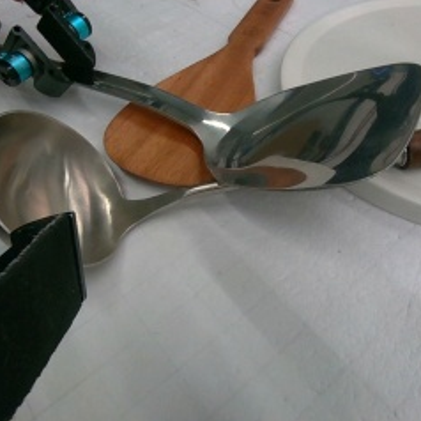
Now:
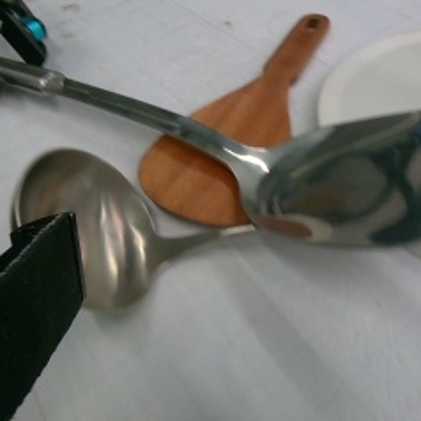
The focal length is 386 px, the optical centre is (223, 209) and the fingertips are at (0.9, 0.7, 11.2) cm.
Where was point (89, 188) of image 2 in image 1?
[51, 153]
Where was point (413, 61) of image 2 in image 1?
[372, 27]
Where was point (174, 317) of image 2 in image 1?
[141, 274]
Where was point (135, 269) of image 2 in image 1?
[101, 231]
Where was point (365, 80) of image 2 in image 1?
[327, 47]
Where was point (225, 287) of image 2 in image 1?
[191, 244]
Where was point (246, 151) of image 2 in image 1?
[211, 116]
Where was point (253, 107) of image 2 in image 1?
[218, 75]
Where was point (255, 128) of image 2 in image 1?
[220, 95]
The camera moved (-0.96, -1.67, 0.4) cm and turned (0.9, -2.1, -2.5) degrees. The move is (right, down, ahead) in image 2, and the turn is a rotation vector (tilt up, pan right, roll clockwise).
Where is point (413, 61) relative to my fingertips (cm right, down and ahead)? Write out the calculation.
Match in image 1: (372, 27)
Lens distortion: small
Without the rotation = (372, 27) rotated by (-0.9, 2.1, 2.5) degrees = (395, 39)
Parallax in y = 39 − 61 = -22 px
Pixels from centre = 39 − 209 = -170 px
Depth = (focal length × move down − pixels from centre × move ahead) / parallax = (386 × (-1.67) − (-170) × 0.4) / (-22) = (-644.62 − (-68)) / (-22) = -576.62 / (-22) = 26.2 cm
Right of the camera ≈ 13.0 cm
Down from the camera ≈ -10.2 cm
Offset = (right, down, depth) − fingertips = (13.0, -10.2, 26.2) − (0.9, 0.7, 11.2) = (12.1, -10.9, 15.0) cm
Between the fingers? no
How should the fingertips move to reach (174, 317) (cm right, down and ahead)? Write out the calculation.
Match in image 1: (141, 274)
Lens distortion: small
Without the rotation = (141, 274) rotated by (-0.9, 2.1, 2.5) degrees = (153, 276)
Parallax in y = 276 − 317 = -41 px
Pixels from centre = 276 − 209 = 67 px
Depth = (focal length × move down − pixels from centre × move ahead) / parallax = (386 × (-1.67) − 67 × 0.4) / (-41) = (-644.62 − 26.8) / (-41) = -671.42 / (-41) = 16.4 cm
Right of the camera = (x − centre x) × depth / focal length = (174 − 223) × 16.4 / 386 = -2.1 cm
Down from the camera = (y − centre y) × depth / focal length = (317 − 209) × 16.4 / 386 = 4.6 cm
Offset = (right, down, depth) − fingertips = (-2.1, 4.6, 16.4) − (0.9, 0.7, 11.2) = (-3.0, 3.9, 5.2) cm
Between the fingers? no
